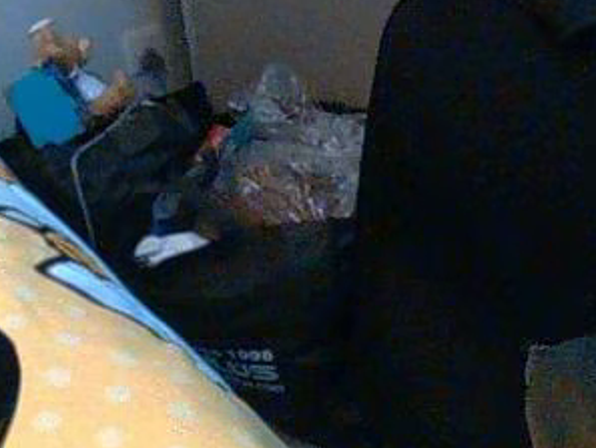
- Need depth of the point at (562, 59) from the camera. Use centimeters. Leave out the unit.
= 61.1
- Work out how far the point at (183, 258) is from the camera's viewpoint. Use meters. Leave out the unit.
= 1.051
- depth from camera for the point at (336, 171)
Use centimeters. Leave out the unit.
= 101.6
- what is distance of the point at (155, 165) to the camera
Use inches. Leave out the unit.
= 46.7
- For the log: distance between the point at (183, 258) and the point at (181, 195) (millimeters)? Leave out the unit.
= 91
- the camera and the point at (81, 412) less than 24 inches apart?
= Yes.
